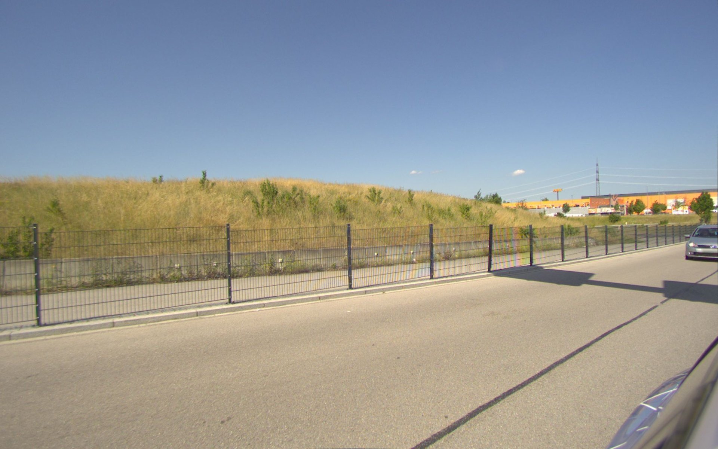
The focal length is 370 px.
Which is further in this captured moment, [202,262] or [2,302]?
[202,262]

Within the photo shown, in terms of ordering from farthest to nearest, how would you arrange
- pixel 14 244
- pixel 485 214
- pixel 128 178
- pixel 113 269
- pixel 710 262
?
pixel 485 214 > pixel 128 178 > pixel 710 262 > pixel 14 244 > pixel 113 269

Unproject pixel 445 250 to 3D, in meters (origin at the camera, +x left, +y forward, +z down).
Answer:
(-4.19, 16.93, 1.32)

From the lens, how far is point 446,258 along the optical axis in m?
16.4

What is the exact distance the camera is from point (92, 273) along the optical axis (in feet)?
29.9

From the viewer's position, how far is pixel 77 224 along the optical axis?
43.9 feet

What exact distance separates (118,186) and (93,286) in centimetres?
1338

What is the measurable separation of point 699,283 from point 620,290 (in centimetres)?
303

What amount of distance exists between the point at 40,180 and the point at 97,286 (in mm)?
14081

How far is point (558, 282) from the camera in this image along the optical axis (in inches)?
367

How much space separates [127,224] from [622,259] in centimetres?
1974

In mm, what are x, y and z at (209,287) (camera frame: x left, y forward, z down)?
(3472, 8904, 1549)

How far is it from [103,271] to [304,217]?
11.3 m

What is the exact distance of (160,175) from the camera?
21638 millimetres

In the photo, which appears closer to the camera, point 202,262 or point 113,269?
point 113,269

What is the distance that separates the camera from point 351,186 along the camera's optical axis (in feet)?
101

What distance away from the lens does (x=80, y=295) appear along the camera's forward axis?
26.2ft

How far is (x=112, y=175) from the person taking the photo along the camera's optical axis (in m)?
22.9

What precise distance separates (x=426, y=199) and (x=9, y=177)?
26.8m

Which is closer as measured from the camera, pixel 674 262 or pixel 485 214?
pixel 674 262

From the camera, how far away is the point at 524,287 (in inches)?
334

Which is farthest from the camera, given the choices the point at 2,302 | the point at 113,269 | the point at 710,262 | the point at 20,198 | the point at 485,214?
the point at 485,214

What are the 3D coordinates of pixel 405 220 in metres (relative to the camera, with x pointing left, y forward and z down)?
(-3.27, 23.65, 0.05)
